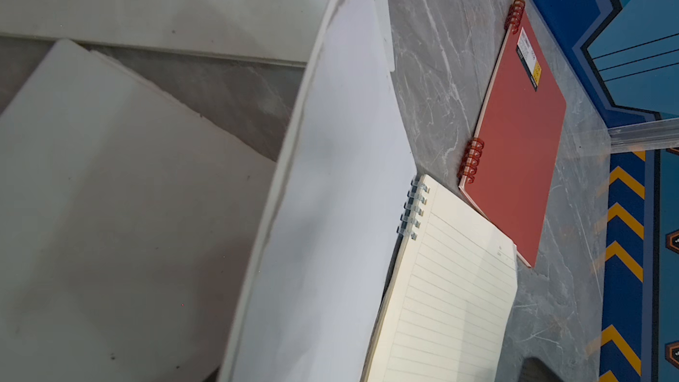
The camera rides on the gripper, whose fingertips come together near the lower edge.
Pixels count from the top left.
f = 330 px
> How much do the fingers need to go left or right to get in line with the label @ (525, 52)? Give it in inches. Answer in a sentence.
The sideways correction needed to align the end effector with the label @ (525, 52) is 7.2 in to the right.
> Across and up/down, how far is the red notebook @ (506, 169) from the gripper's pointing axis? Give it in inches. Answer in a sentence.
The alignment correction needed for the red notebook @ (506, 169) in gripper coordinates is 5.5 in to the right and 2.4 in down.
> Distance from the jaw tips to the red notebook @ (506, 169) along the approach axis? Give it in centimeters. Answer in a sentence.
For the fingertips to be even with the red notebook @ (506, 169), the arm must advance 28.5 cm.
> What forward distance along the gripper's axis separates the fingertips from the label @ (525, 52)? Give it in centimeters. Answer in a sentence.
Counting only the direction the gripper points, the label @ (525, 52) is ahead of the jaw tips by 39.0 cm.
